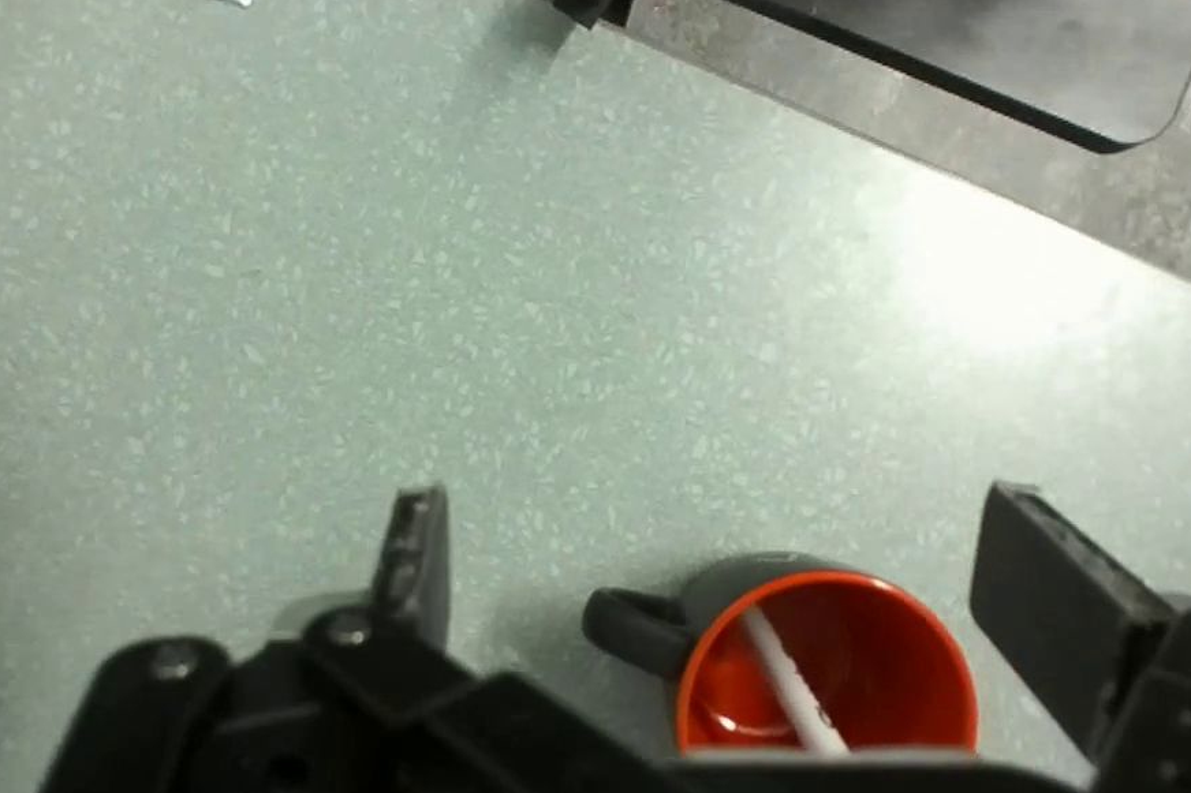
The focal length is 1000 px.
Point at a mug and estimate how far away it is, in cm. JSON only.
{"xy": [872, 649], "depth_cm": 33.2}
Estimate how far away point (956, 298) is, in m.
0.375
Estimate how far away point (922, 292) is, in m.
0.376
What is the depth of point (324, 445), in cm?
38.5
